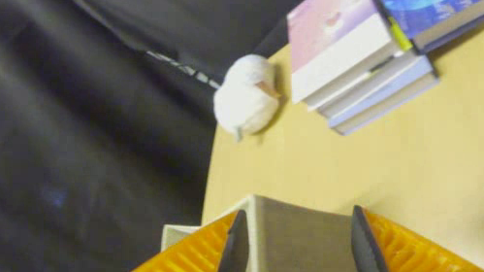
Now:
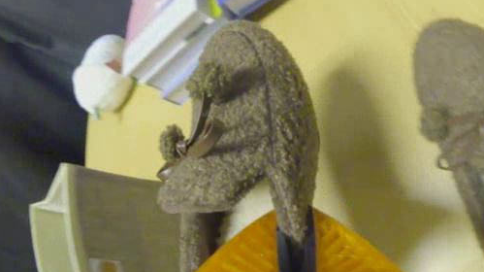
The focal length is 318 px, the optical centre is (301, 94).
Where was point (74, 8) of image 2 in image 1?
[208, 23]
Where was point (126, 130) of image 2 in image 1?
[268, 154]
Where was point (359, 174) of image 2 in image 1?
out of view
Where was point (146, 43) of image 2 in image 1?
[326, 70]
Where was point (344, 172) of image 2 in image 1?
out of view
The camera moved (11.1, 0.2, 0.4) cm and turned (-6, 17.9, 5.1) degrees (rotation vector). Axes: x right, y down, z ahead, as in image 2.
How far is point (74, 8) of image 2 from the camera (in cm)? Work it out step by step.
Same point in image 1: (208, 23)
Lens distortion: too large to triangulate
Depth ≈ 72.2 cm
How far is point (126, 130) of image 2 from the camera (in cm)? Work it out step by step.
Same point in image 1: (268, 154)
Lens distortion: too large to triangulate
Depth ≈ 55.5 cm
